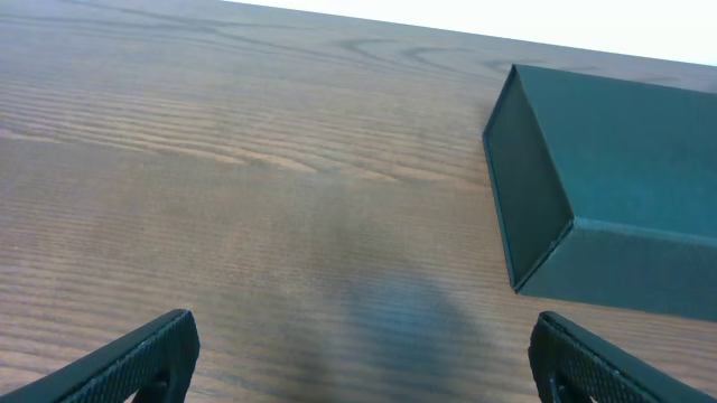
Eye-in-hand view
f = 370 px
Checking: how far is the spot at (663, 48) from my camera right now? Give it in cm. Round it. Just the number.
58
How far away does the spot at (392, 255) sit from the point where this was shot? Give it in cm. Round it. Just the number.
27
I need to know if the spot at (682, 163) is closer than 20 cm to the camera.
nope
